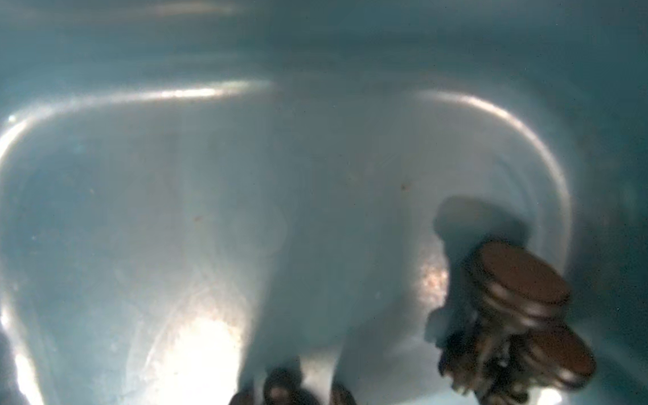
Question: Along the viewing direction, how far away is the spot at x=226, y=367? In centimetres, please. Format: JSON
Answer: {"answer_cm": 9.6}

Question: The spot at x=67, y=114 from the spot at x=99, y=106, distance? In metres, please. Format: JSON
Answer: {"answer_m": 0.007}

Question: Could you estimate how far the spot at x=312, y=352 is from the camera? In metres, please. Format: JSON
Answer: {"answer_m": 0.094}

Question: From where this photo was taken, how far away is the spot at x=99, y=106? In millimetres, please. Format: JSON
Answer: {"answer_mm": 75}

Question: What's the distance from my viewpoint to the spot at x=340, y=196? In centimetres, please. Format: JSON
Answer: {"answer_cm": 8.2}

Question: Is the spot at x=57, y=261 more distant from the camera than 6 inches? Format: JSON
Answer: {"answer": false}

